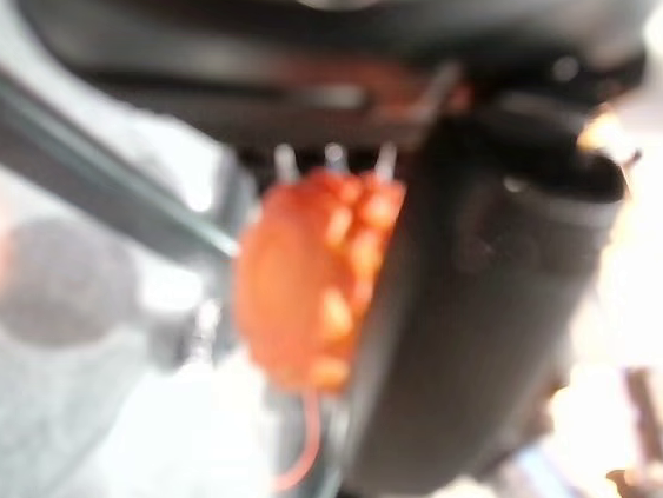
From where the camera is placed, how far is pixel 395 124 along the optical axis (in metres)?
0.072

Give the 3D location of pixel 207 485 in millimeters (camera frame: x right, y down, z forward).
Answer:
(-110, 211, 318)

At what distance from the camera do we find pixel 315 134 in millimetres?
80

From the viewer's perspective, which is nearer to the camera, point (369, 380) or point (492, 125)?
point (492, 125)

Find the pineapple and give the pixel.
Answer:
(299,277)

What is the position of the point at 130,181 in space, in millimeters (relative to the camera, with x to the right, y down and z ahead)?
(-176, -59, 318)

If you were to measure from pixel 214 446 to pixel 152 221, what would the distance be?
213mm

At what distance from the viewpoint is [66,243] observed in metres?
0.275

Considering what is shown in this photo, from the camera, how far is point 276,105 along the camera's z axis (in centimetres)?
6.3

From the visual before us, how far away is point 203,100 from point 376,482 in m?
0.095

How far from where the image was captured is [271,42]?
0.163ft

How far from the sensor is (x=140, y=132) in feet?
1.135

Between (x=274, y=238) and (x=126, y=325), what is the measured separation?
0.242 m

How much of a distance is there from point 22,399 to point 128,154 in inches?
8.16

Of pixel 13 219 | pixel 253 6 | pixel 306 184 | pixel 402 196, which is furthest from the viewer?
pixel 13 219

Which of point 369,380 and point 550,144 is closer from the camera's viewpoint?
point 550,144

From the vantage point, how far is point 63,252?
271mm

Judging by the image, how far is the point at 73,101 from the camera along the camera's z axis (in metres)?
0.308
